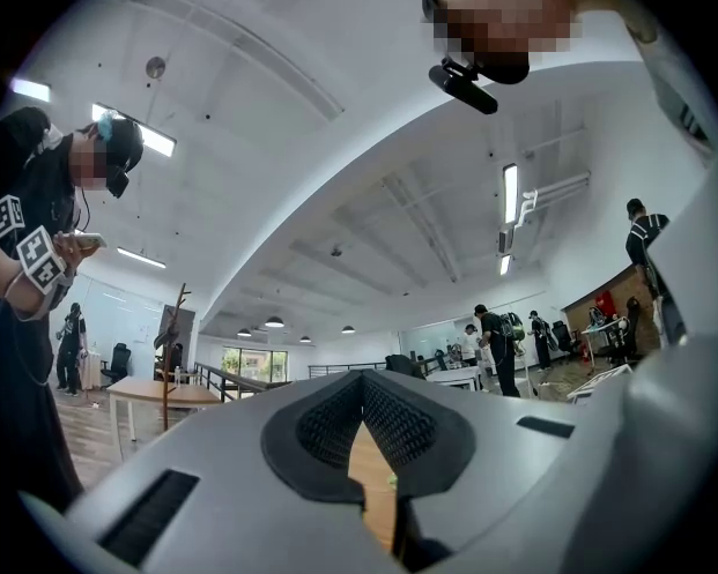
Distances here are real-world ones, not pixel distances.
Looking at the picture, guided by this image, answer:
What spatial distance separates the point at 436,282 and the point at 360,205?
15.153 feet

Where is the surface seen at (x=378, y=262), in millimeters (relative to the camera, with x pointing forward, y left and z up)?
(4446, -505, 628)

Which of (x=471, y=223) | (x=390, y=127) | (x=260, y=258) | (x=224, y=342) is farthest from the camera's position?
(x=224, y=342)

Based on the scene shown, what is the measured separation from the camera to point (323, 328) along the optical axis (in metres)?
6.98

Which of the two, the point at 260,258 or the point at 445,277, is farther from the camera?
the point at 445,277

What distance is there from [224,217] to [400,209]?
3038 millimetres

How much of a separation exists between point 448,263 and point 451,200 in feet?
6.85

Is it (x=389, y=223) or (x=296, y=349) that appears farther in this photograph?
(x=296, y=349)

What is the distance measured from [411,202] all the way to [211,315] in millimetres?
4689

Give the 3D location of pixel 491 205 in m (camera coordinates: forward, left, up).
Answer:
(2.610, -2.472, 1.535)

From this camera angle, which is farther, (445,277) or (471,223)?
(445,277)

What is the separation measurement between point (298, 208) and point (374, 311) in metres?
5.86

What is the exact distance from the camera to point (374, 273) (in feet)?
16.07

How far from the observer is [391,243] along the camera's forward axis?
3.74 meters

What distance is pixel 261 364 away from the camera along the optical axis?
5.89 m

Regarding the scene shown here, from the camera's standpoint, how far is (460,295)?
18.181 feet

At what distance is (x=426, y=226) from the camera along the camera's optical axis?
9.799ft

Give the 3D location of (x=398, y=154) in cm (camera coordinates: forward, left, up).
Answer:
(81.3, -21.5, 73.4)

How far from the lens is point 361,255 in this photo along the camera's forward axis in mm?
4126

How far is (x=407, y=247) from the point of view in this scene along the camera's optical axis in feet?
12.87

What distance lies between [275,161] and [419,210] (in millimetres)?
2272

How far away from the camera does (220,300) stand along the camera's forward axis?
2.53 metres

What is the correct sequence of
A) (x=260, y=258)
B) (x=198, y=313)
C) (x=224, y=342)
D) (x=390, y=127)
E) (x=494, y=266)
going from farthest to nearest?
(x=224, y=342) → (x=494, y=266) → (x=198, y=313) → (x=260, y=258) → (x=390, y=127)
